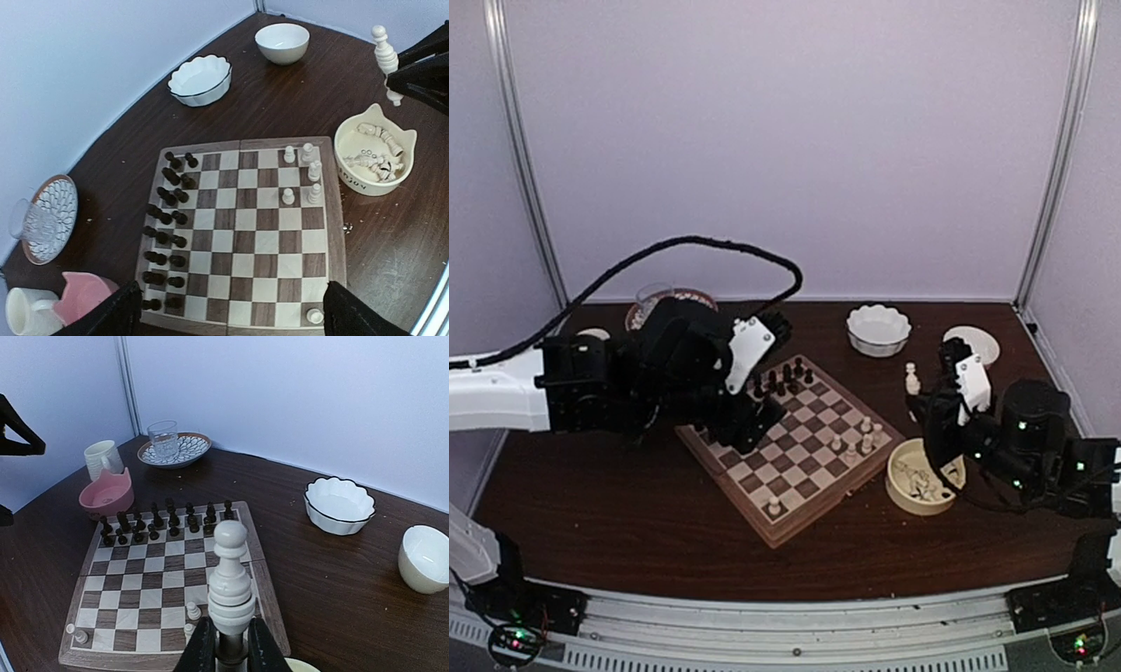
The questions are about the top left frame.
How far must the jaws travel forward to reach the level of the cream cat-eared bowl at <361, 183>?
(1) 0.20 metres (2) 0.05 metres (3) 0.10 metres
1
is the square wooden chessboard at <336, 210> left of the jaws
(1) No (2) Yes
1
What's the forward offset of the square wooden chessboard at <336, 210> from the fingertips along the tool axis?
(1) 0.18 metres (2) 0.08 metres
1
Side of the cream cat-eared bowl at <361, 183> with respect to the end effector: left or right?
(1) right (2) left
1
